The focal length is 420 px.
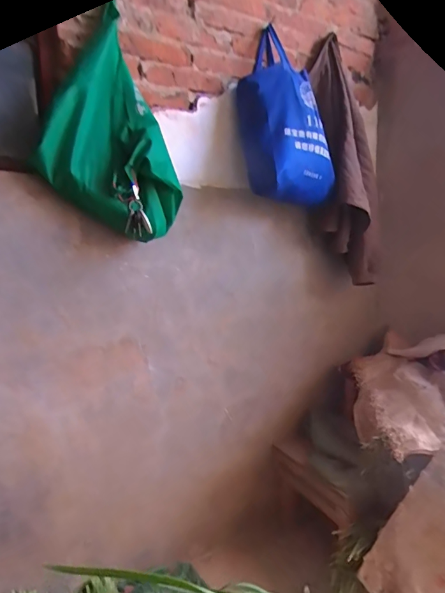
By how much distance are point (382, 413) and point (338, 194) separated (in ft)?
2.097

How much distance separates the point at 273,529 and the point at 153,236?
96.6 cm

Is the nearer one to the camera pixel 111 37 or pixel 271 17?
pixel 111 37

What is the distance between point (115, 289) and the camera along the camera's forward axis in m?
1.068

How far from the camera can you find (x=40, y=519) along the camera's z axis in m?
1.039

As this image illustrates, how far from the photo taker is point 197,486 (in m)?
1.243

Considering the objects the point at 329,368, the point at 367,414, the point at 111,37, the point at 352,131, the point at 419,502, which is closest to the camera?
the point at 419,502

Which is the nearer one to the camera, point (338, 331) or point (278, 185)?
point (278, 185)

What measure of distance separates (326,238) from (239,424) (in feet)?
2.150

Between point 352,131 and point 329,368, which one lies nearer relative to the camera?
point 352,131

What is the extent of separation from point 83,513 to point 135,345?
0.450m

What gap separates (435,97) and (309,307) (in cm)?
84.2

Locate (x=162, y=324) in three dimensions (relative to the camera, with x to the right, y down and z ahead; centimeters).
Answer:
(-16.7, 7.9, 117.0)

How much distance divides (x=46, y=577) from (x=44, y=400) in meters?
0.442

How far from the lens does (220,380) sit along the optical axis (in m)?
1.286

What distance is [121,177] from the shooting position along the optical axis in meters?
0.959

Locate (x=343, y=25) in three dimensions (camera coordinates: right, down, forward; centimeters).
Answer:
(42.5, -95.5, 148.5)

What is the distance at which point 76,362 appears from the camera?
1.061m

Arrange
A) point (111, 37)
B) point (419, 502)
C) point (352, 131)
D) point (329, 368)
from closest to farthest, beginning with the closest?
point (419, 502) → point (111, 37) → point (352, 131) → point (329, 368)

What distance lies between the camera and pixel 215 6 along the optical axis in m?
1.183

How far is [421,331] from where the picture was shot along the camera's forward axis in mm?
1505

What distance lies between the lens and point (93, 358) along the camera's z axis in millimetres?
1084

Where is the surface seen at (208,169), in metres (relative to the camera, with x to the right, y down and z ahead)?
(-0.039, -0.365, 1.210)
